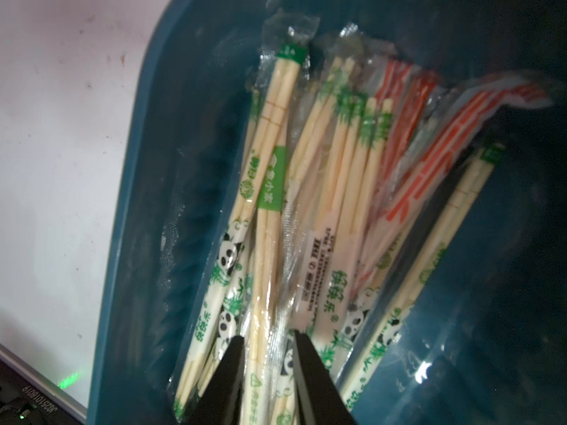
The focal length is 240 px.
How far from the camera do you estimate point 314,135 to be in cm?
10.0

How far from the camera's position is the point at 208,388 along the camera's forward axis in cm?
6.6

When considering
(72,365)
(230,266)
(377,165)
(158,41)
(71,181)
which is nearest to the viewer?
(158,41)

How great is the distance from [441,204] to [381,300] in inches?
2.02

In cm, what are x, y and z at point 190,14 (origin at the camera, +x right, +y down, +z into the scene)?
(-2.8, -5.5, 6.9)

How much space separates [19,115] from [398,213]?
0.283 metres

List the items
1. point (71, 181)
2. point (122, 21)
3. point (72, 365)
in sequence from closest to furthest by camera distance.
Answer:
point (122, 21) → point (71, 181) → point (72, 365)

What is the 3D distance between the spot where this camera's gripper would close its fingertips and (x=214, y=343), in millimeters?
54

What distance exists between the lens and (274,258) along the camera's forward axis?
10.9 centimetres

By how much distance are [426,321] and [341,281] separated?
5.7cm

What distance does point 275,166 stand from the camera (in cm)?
10.3

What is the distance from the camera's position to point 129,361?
0.397 ft

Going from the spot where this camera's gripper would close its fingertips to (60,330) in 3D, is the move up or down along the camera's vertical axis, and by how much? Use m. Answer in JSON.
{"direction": "down", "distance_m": 0.051}

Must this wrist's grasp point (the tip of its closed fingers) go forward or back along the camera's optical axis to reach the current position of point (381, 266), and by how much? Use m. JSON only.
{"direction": "forward", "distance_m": 0.018}

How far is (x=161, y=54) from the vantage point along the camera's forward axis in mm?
73

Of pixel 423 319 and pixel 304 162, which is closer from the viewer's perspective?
pixel 304 162

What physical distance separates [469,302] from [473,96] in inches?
3.44

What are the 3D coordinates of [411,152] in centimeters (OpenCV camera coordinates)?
(5.2, -2.3, 9.9)

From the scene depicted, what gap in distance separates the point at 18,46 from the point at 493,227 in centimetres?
32.6

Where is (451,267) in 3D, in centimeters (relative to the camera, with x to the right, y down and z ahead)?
(8.1, 2.5, 11.9)

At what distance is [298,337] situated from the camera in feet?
0.296

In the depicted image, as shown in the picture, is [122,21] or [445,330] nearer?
[445,330]

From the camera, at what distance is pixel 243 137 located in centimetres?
12.9

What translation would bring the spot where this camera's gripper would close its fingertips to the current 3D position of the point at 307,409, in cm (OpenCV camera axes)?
(1.0, 0.0, -2.9)

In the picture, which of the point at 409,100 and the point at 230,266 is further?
the point at 230,266

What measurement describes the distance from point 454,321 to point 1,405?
412 mm

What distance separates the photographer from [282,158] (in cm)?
10.3
